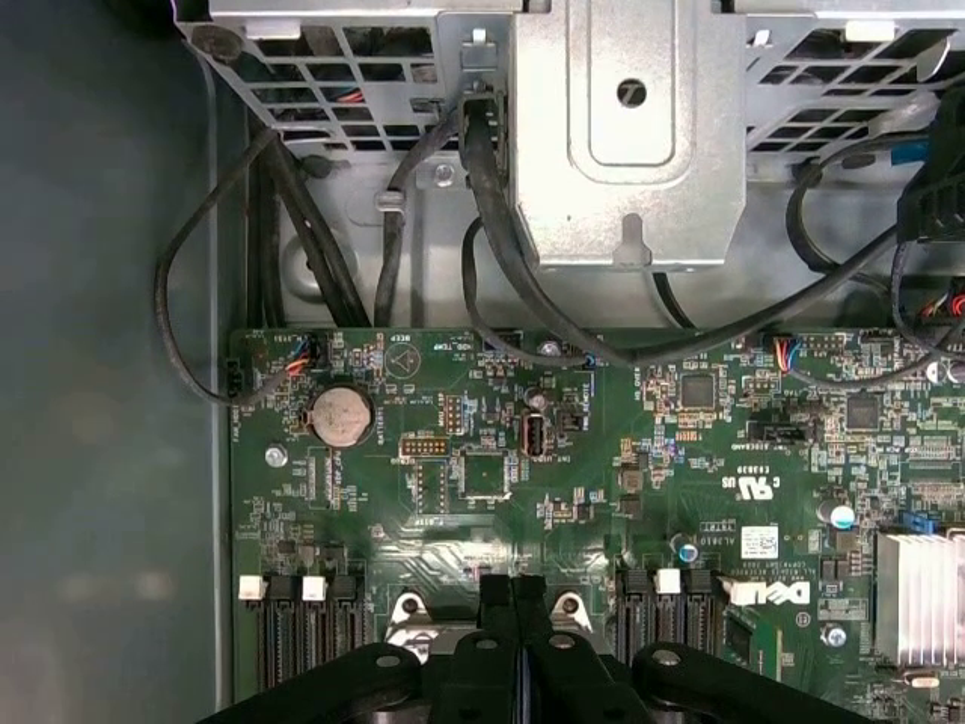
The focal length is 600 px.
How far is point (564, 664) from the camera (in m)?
0.104
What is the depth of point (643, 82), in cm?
12.3
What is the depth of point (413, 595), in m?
0.206
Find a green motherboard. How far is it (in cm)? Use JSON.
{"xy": [597, 478], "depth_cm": 20.8}
